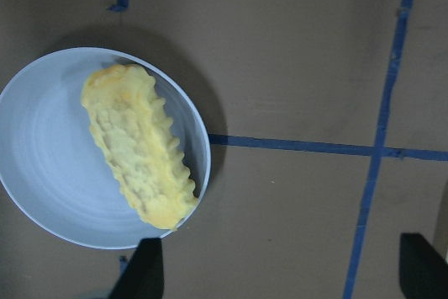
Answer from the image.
**How far away is the plate at [55, 173] from the hand's fingertips?
[1] 12 in
[2] 24 in
[3] 48 in**
1

